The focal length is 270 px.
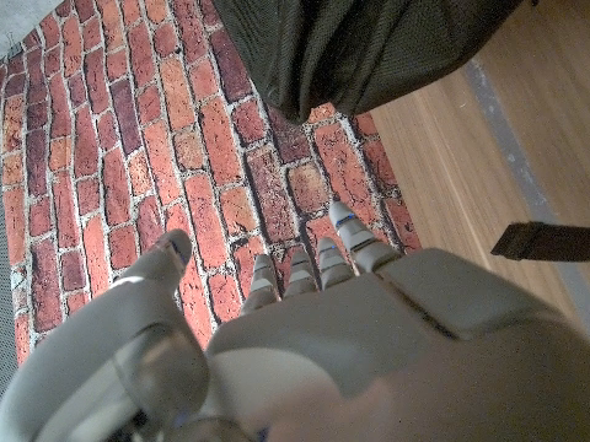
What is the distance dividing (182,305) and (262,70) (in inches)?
17.13

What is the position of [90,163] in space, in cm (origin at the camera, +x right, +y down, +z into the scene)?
(-49.5, -12.8, 59.7)

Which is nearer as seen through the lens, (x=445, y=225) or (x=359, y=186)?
(x=445, y=225)

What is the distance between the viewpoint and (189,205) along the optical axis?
0.531 meters

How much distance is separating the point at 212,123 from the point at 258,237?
0.251 m

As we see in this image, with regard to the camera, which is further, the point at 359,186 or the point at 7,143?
the point at 7,143

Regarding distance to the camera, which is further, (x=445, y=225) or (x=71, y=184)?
(x=71, y=184)

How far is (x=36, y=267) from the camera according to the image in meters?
0.540

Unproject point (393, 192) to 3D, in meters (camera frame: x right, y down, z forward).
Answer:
(0.163, -0.044, 0.498)

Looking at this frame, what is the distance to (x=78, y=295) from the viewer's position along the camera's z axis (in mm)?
530

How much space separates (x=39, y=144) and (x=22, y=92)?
0.671 feet

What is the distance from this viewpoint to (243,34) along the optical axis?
0.767 feet

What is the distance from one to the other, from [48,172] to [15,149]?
0.141 meters

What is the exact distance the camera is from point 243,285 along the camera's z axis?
485 mm

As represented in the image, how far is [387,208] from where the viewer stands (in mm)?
493

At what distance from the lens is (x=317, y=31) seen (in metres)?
0.171

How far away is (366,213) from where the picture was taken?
0.493 metres

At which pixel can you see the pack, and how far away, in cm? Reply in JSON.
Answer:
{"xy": [360, 49], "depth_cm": 16.6}
